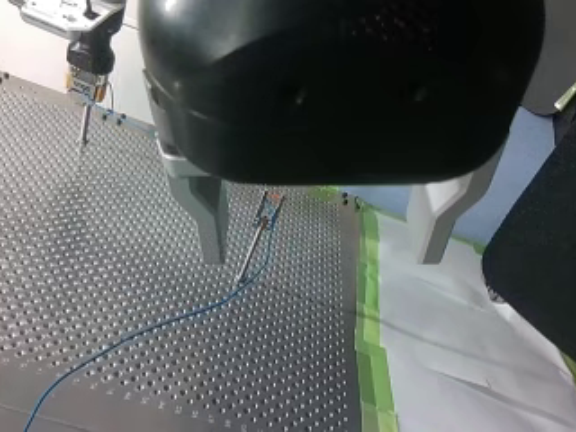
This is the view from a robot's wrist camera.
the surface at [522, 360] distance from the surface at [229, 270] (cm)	54.0
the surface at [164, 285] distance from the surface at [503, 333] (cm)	63.1
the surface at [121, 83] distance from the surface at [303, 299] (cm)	97.7
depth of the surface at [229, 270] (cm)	86.3
